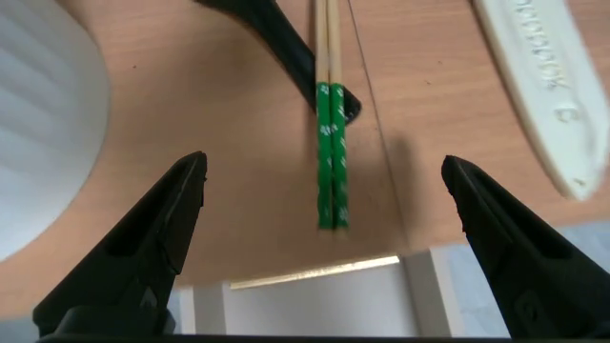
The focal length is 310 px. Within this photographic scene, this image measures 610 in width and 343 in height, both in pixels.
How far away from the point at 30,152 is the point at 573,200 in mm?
294

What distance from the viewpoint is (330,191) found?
0.177m

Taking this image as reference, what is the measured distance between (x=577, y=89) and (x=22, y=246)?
34.9 cm

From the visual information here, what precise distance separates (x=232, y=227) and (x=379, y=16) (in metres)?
0.178

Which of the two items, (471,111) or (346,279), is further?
(346,279)

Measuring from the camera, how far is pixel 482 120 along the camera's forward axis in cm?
19.4

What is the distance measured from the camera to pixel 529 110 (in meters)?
0.190

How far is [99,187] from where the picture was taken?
7.32 inches

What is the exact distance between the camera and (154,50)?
0.216 m

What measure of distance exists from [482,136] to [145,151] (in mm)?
210

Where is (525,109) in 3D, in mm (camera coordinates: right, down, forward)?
(137, -38, 191)

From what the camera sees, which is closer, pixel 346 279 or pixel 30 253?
pixel 30 253

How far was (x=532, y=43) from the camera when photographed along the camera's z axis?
20.4 centimetres

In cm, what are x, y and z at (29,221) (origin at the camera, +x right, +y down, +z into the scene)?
(-14.8, 2.7, 16.6)

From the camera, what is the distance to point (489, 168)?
0.187 meters

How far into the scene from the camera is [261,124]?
0.197m
